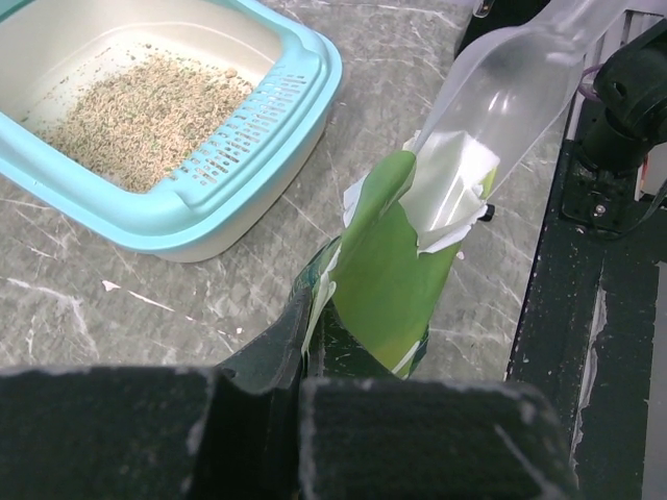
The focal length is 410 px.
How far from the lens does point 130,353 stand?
1.350ft

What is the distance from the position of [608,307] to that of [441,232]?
11.96 inches

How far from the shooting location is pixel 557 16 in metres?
0.181

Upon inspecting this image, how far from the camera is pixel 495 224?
0.449 meters

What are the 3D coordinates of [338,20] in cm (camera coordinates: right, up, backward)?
(0.9, 36.4, -63.3)

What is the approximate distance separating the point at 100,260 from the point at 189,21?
360mm

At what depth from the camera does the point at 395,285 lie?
0.178 meters

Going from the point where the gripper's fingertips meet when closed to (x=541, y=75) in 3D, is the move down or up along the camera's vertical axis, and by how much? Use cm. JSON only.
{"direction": "up", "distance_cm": 9.9}

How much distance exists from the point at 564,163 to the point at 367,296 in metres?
0.424

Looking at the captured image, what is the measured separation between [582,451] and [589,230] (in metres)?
0.223

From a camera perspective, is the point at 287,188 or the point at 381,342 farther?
the point at 287,188

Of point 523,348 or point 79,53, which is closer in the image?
point 523,348

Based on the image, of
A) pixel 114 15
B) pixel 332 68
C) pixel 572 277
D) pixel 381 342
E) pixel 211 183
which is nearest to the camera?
pixel 381 342

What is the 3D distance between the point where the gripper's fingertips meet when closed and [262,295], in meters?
0.291

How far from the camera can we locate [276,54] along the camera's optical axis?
1.667 feet

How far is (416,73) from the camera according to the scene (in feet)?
1.862

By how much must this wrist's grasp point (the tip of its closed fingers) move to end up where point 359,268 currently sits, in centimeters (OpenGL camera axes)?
(1.6, 1.2, -0.9)

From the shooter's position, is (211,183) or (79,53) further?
(79,53)

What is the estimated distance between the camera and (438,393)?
0.108 ft

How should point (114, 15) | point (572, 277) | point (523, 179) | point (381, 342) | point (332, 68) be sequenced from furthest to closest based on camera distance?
point (114, 15)
point (523, 179)
point (332, 68)
point (572, 277)
point (381, 342)

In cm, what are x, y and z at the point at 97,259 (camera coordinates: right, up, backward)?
(-26.9, -0.8, -46.4)

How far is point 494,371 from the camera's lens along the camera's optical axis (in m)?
0.380

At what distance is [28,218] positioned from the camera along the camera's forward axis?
49.9 cm

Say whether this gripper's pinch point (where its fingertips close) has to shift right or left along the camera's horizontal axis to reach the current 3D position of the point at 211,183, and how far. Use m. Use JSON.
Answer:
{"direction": "left", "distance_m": 0.104}

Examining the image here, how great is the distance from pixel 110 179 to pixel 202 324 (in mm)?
239

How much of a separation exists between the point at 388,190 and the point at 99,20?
67.6 centimetres

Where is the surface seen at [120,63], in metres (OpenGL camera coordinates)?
(-0.323, 0.290, -0.616)
